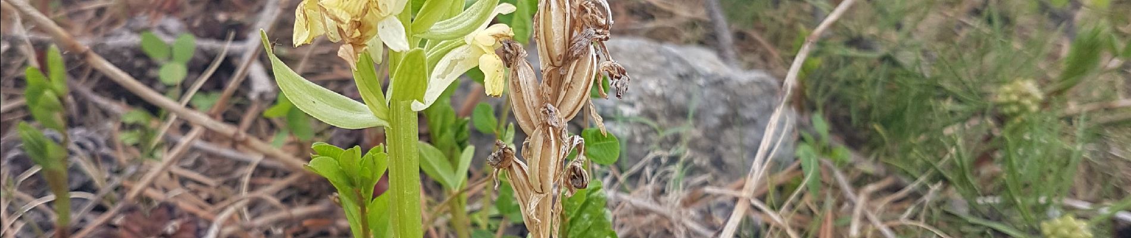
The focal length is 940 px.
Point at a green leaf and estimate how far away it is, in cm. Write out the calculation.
Position in the image: (320, 98)
Opposite edges: (259, 33), (387, 125)
Size in the image = √((387 − 259)² + (125 − 33)²) = 158 px
Physical size ≈ 3.0 cm
Distance = focal length × physical size ÷ size in the image = 940 × 3.0 ÷ 158 = 17.8 cm
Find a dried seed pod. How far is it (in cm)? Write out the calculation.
Position in the image: (521, 86)
Opposite edges: (510, 40), (533, 131)
Size in the image = √((533 − 510)² + (131 − 40)²) = 94 px
Physical size ≈ 1.7 cm
Distance = focal length × physical size ÷ size in the image = 940 × 1.7 ÷ 94 = 17.0 cm
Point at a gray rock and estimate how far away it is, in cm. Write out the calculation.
Position in the image: (690, 107)
Opposite edges: (595, 100), (791, 139)
Size in the image = √((791 − 595)² + (139 − 100)²) = 200 px
Physical size ≈ 8.6 cm
Distance = focal length × physical size ÷ size in the image = 940 × 8.6 ÷ 200 = 40.4 cm
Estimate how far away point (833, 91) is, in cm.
43.3
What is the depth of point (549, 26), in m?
0.165
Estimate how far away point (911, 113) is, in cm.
38.1
